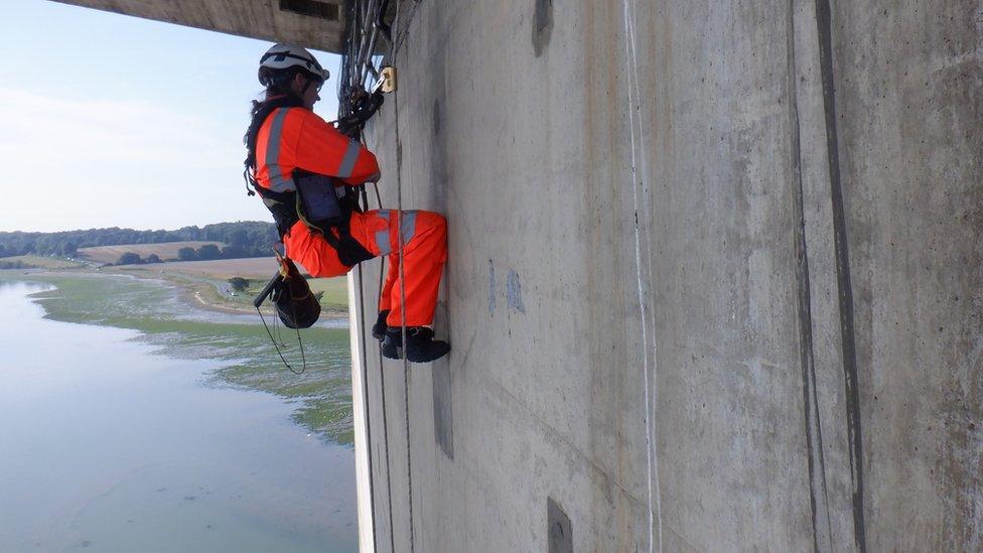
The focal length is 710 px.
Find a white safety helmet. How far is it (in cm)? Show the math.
Pixel: (288, 61)
Endpoints: (260, 62), (330, 74)
Size in the image = sqrt((330 - 260)**2 + (74 - 62)**2) = 71 px
True size ~ 29.0 cm
Distance from the camera = focal length * true size / size in the image = 710 * 29.0 / 71 = 290.0 cm
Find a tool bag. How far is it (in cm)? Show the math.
Pixel: (290, 296)
Endpoints: (277, 252), (307, 327)
Size in the image = sqrt((307 - 277)**2 + (327 - 252)**2) = 81 px
True size ~ 37.1 cm
Distance from the camera = focal length * true size / size in the image = 710 * 37.1 / 81 = 325.2 cm
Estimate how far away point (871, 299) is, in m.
1.13
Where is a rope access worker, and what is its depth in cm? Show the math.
Pixel: (331, 208)
Endpoints: (259, 68), (440, 356)
Size in the image = sqrt((440 - 259)**2 + (356 - 68)**2) = 340 px
True size ~ 134.0 cm
Distance from the camera = focal length * true size / size in the image = 710 * 134.0 / 340 = 279.8 cm
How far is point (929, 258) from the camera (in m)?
1.07
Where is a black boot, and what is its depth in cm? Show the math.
Pixel: (414, 344)
Endpoints: (383, 341), (449, 349)
Size in the image = sqrt((449 - 383)**2 + (349 - 341)**2) = 66 px
True size ~ 26.8 cm
Distance from the camera = focal length * true size / size in the image = 710 * 26.8 / 66 = 288.3 cm
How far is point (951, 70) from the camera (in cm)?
104.1
